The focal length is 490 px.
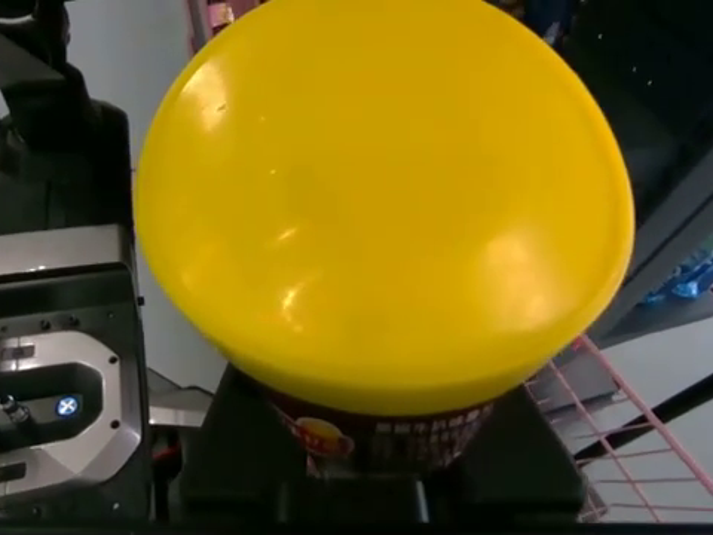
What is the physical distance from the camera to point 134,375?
410mm

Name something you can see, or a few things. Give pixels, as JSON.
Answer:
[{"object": "yellow lid", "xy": [382, 201]}]

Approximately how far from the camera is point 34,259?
17.06 inches

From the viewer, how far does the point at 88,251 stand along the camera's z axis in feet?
1.47

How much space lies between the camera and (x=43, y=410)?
0.38 metres

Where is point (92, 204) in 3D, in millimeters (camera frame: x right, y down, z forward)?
(-275, -66, 484)

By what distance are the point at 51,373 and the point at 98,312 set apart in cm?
7.1

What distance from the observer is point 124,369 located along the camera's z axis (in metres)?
0.41

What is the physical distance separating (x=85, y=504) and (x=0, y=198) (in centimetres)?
31.8

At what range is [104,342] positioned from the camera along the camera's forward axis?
42.1 centimetres

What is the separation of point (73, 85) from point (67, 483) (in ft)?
1.27

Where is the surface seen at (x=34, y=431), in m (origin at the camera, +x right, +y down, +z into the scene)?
(-0.259, 0.133, 0.369)

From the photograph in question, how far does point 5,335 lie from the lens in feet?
1.32

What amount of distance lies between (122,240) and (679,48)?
489mm

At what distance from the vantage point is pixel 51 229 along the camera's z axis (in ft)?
1.50
